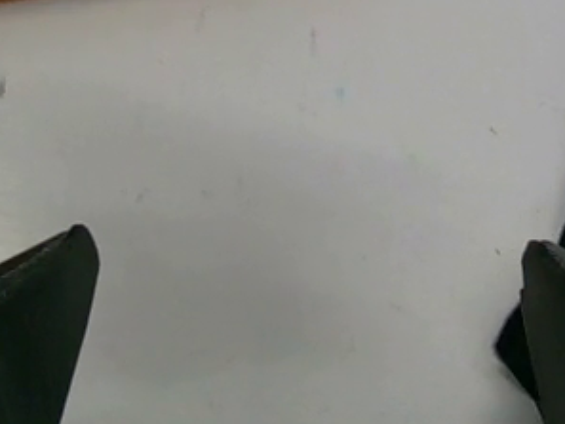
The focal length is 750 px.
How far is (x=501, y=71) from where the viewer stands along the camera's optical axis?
461 mm

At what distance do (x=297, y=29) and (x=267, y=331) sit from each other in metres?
0.17

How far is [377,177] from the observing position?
409 mm

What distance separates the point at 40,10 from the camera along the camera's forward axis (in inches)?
14.20

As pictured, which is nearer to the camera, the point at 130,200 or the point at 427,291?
the point at 130,200

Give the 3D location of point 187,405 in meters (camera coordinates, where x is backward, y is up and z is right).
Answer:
(-0.345, -0.087, -0.042)

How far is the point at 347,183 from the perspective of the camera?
40.1 centimetres

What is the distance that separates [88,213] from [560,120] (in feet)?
0.99

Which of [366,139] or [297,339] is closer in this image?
[297,339]

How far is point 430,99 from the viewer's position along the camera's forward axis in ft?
1.43

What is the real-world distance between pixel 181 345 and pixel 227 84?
13.4cm

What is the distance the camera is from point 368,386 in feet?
1.24

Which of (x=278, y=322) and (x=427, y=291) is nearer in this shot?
(x=278, y=322)

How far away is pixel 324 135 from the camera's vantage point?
0.40m

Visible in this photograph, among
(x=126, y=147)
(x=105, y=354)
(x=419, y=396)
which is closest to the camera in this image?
(x=105, y=354)

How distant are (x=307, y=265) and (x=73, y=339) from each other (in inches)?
9.64

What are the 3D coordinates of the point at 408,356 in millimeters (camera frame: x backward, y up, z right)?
(-391, -75, 66)

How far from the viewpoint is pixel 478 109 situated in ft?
1.47

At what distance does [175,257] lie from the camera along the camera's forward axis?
1.174ft

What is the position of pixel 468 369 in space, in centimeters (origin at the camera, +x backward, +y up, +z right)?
(-40.3, -8.5, 10.1)

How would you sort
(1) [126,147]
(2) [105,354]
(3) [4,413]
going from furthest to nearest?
(1) [126,147] > (2) [105,354] > (3) [4,413]

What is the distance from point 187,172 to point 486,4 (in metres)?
0.24
